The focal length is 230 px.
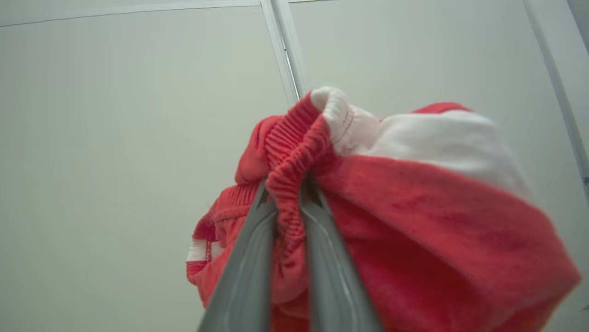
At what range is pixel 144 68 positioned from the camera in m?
0.490

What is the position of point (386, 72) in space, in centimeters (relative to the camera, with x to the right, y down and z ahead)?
(26.4, -25.6, 63.8)

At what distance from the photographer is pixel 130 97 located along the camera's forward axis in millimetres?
476

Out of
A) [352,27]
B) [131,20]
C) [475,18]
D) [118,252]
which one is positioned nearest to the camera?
[118,252]

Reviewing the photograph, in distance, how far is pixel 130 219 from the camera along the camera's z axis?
0.446 meters

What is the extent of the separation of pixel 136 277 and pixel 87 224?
0.142 meters

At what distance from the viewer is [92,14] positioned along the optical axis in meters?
0.475

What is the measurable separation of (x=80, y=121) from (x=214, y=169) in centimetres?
28.9

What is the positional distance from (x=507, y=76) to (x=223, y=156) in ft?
3.119

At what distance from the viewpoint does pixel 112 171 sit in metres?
0.450

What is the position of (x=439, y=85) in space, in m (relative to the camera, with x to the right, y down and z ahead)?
(0.440, -0.230, 0.672)

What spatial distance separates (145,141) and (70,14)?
33.5cm

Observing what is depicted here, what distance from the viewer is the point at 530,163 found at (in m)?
0.725

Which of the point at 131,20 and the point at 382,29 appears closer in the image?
the point at 131,20

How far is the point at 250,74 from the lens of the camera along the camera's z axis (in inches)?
21.54

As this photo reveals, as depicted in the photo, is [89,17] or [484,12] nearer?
[89,17]

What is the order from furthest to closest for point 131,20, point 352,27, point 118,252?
point 352,27 → point 131,20 → point 118,252

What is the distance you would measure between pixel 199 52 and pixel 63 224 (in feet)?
1.488

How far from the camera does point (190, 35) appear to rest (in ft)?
1.718

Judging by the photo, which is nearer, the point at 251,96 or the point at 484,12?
the point at 251,96

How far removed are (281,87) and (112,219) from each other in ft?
1.525

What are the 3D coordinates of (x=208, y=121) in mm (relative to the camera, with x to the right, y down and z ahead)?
(-195, -92, 509)

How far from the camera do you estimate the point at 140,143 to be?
470mm
